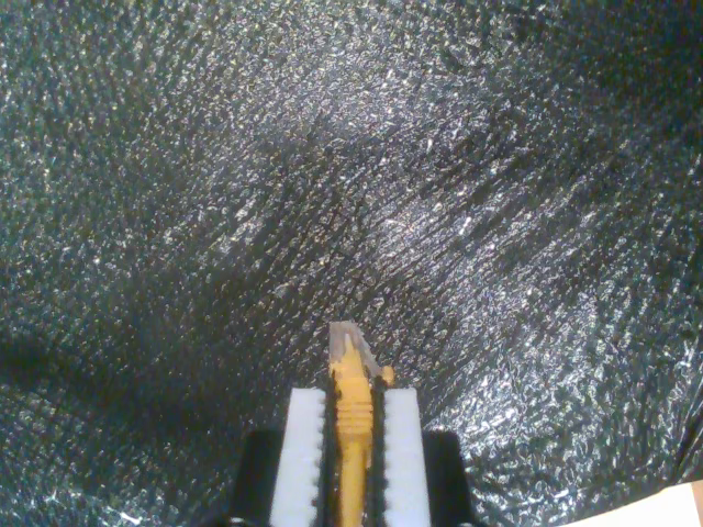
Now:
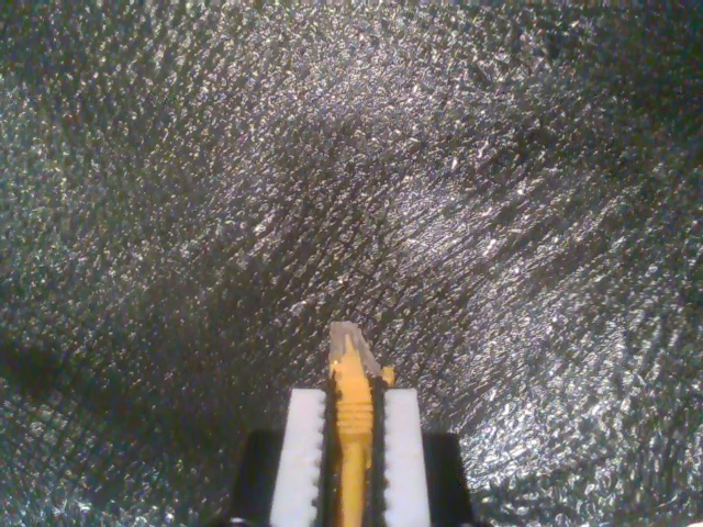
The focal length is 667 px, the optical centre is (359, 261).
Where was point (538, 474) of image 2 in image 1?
[517, 443]
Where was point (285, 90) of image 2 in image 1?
[262, 78]
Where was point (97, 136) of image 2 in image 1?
[78, 127]
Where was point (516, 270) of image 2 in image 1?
[492, 247]
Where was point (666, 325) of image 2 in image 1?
[636, 294]
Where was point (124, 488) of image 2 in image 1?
[114, 472]
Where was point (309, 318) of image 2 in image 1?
[292, 300]
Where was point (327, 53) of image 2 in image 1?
[303, 40]
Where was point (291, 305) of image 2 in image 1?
[274, 288]
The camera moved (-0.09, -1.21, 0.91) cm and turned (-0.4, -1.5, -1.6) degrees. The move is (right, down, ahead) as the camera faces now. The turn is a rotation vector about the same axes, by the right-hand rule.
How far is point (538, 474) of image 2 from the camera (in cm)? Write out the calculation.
In image 1: (517, 443)
Lens distortion: small
Corrected for the turn = (517, 443) rotated by (0.4, 1.5, 1.6) degrees = (530, 444)
Parallax in y = 444 - 474 = -30 px
Pixels from centre = 444 - 261 = 183 px
Depth = (focal length · move down - pixels from centre · move ahead) / parallax = (667 · (-1.21) - 183 · 0.91) / (-30) = (-807.07 - 166.53) / (-30) = -973.6 / (-30) = 32.5 cm
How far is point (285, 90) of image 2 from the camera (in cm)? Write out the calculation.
In image 1: (262, 78)
Lens distortion: small
Corrected for the turn = (262, 78) rotated by (0.4, 1.5, 1.6) degrees = (285, 71)
Parallax in y = 71 - 90 = -19 px
Pixels from centre = 71 - 261 = -190 px
Depth = (focal length · move down - pixels from centre · move ahead) / parallax = (667 · (-1.21) - (-190) · 0.91) / (-19) = (-807.07 - (-172.9)) / (-19) = -634.17 / (-19) = 33.4 cm
